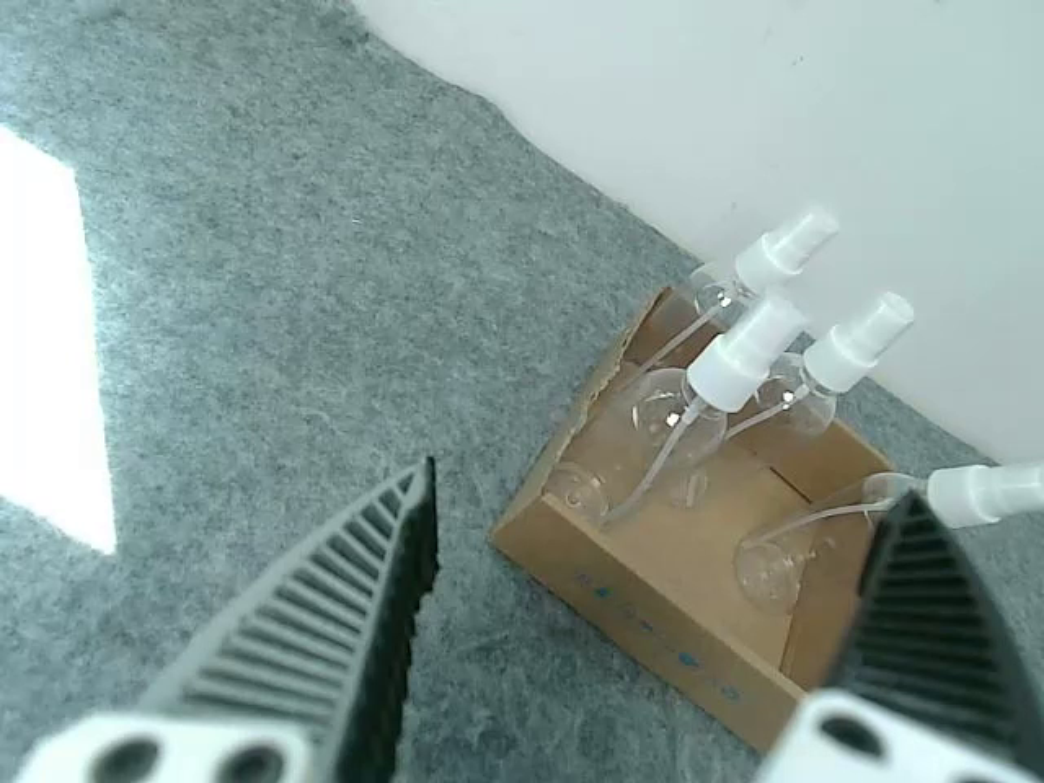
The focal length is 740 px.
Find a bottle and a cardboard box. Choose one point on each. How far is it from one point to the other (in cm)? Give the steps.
Bottle: at (658, 431), depth ~ 29.3 cm
Cardboard box: at (650, 579), depth ~ 29.2 cm
Difference in the image plane ~ 5.9 cm
Depth difference = 29.3 - 29.2 = 0.1 cm
Straight-line distance = sqrt(difference in the image plane**2 + depth difference**2) = sqrt(5.9**2 + 0.1**2) = 5.9 cm
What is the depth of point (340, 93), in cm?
43.3
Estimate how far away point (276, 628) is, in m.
0.09
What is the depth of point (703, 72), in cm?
43.5
